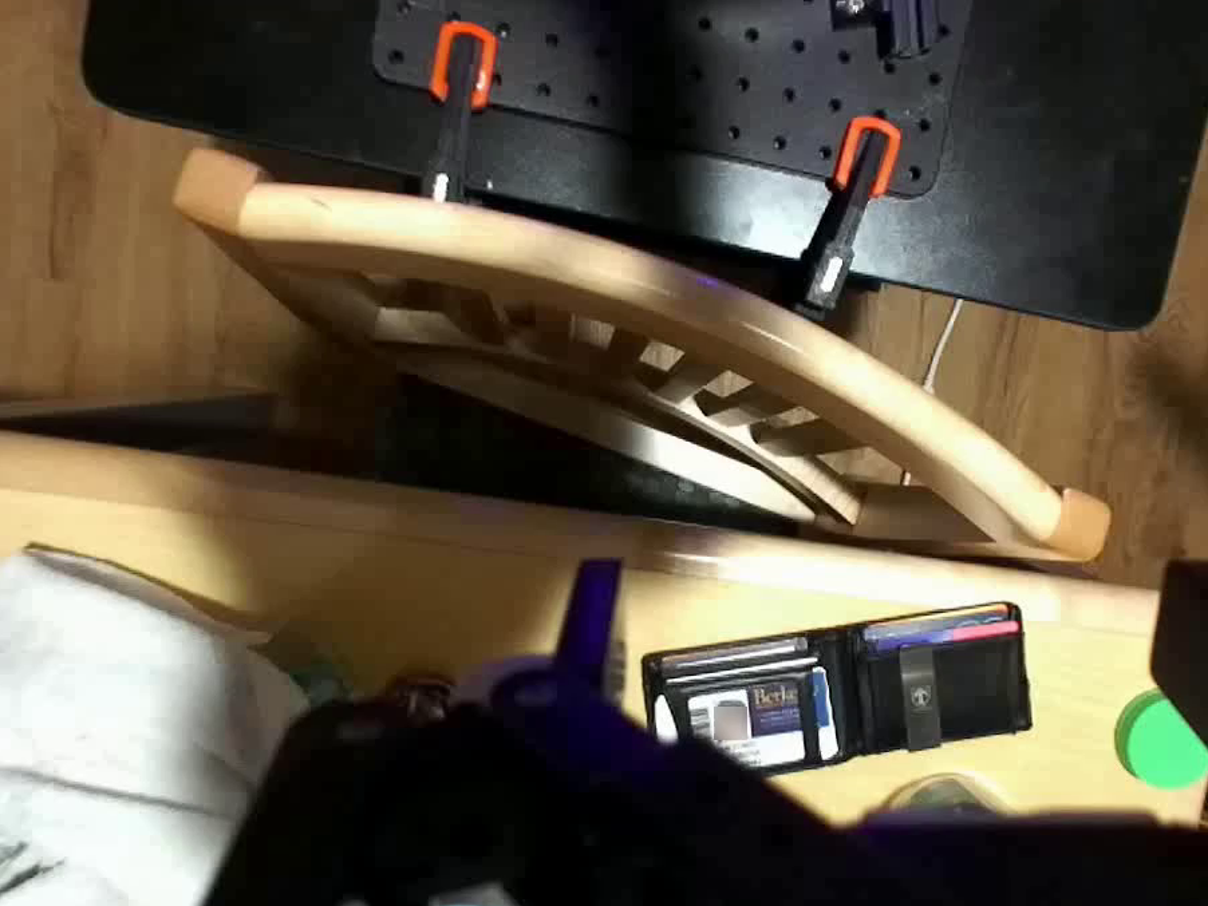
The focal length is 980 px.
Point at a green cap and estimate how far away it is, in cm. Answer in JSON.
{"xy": [1163, 754], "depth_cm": 61.1}
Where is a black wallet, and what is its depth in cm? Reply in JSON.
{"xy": [818, 697], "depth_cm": 58.6}
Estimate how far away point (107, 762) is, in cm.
40.5
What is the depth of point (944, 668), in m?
0.593
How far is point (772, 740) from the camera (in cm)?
58.7
